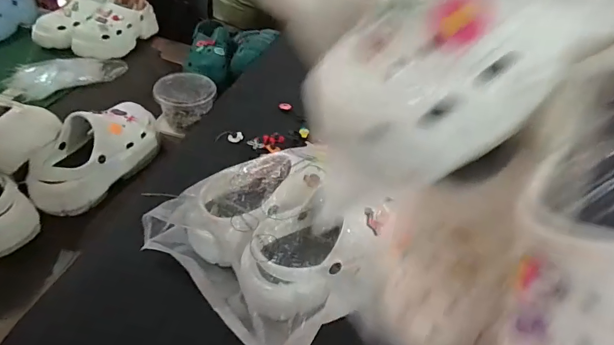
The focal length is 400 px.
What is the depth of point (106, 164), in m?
0.679
